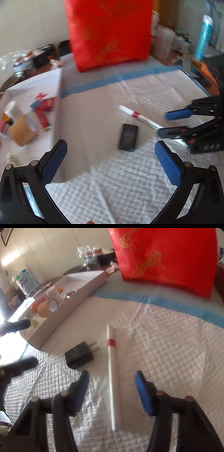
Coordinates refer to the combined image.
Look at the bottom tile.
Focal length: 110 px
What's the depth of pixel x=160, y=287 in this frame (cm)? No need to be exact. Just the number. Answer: 24
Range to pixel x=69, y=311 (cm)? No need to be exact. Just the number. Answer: 25
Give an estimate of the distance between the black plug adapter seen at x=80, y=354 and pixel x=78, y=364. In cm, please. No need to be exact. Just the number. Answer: 2
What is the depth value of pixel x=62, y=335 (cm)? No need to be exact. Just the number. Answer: 21
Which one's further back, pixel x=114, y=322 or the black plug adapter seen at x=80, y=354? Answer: pixel x=114, y=322
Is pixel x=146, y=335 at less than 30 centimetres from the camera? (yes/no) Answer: yes
